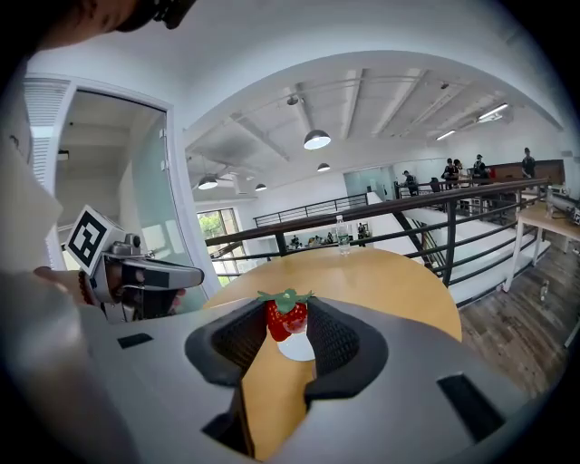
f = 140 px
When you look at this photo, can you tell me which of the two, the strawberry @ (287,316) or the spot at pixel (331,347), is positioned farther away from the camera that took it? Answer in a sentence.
Of the strawberry @ (287,316) and the spot at pixel (331,347), the one farther from the camera is the strawberry @ (287,316).
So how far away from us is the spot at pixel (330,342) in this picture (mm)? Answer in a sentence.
The spot at pixel (330,342) appears at a camera distance of 71 mm.
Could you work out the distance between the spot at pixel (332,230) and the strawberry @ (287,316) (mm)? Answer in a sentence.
The strawberry @ (287,316) lies at a distance from the spot at pixel (332,230) of about 6718 mm.
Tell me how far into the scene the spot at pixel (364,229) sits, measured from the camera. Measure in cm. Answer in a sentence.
Along the camera's viewing axis, the spot at pixel (364,229) is 556.7 cm out.
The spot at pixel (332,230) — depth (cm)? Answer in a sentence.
From where the picture was taken, the spot at pixel (332,230) is about 650.0 cm away.
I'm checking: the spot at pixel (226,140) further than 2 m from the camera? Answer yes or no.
Yes
